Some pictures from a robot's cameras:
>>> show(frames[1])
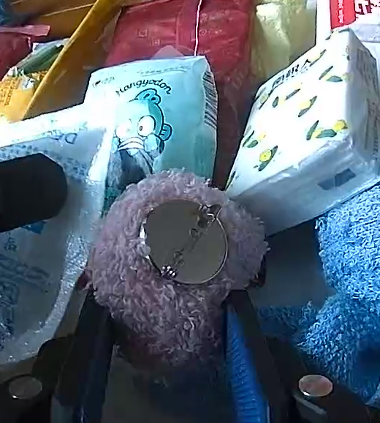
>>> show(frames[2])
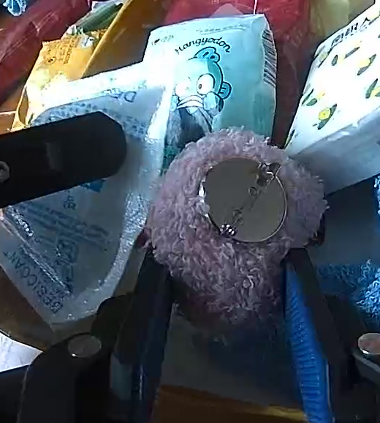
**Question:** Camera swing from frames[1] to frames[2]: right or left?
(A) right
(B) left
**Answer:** B

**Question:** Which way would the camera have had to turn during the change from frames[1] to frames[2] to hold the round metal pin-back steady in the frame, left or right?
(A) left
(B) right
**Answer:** B

